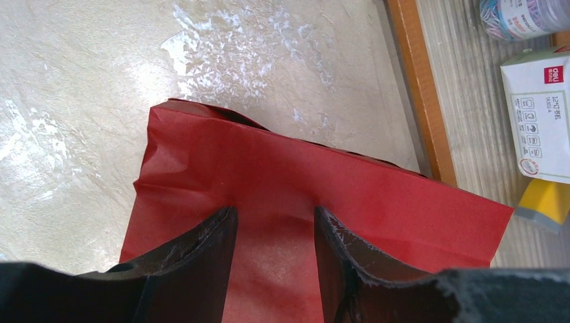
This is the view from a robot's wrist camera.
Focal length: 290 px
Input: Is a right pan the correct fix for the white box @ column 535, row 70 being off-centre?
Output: yes
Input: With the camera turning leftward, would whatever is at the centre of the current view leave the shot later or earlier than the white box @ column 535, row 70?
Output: later
